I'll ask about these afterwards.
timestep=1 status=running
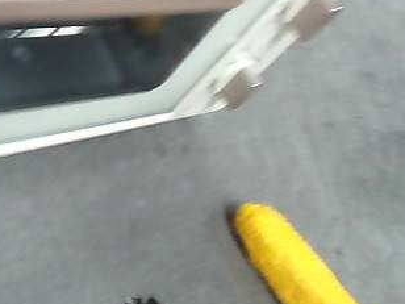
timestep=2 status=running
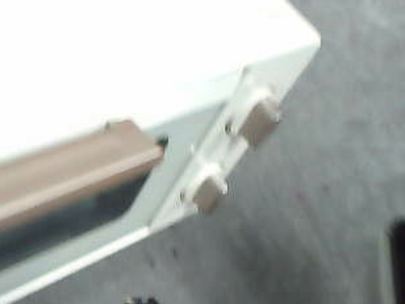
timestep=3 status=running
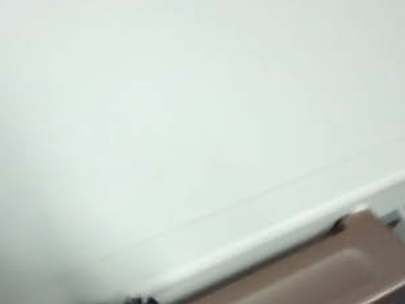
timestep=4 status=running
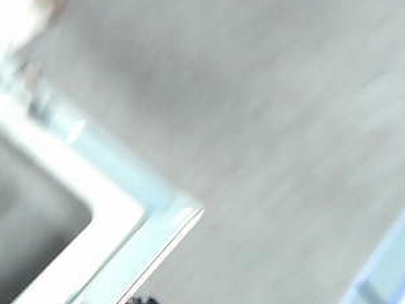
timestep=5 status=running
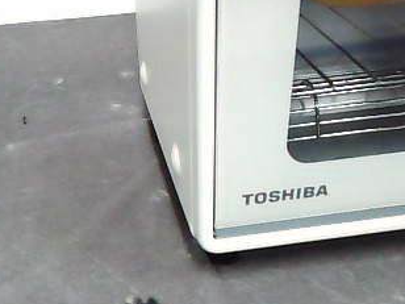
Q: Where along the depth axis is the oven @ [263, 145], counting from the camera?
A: Maybe 252 millimetres.
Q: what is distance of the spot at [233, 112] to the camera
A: Roughly 242 millimetres.
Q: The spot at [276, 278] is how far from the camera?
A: Somewhere near 291 millimetres.
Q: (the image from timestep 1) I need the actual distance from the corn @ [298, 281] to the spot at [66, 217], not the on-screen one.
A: Roughly 173 millimetres in a straight line.
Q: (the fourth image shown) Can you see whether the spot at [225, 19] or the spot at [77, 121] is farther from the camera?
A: That's the spot at [225, 19].
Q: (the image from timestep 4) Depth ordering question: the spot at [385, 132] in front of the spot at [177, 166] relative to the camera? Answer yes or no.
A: no
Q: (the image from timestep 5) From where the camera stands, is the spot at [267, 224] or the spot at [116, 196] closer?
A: I'd say the spot at [267, 224].
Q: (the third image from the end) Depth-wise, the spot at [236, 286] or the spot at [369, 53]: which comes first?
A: The spot at [236, 286] sits closer.
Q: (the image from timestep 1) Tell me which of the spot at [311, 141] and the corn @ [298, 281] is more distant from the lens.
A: The spot at [311, 141].
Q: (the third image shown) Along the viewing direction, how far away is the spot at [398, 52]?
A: That's 237 millimetres.
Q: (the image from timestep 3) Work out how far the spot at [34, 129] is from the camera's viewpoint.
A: Looks like 173 millimetres.
